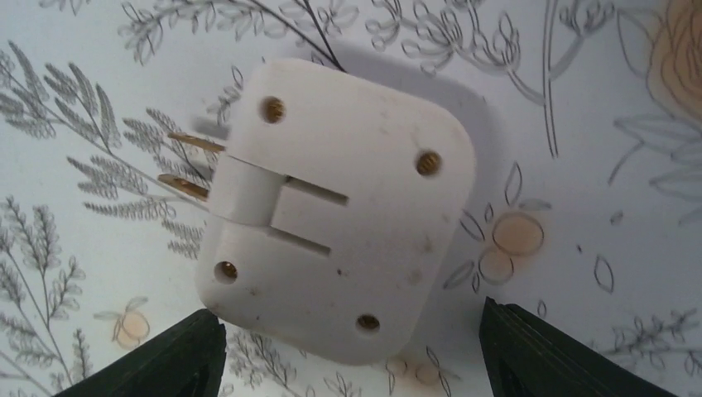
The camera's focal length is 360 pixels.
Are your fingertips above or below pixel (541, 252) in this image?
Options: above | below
below
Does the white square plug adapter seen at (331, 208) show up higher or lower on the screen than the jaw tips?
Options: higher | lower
higher
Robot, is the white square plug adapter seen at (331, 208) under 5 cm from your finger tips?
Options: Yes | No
Yes
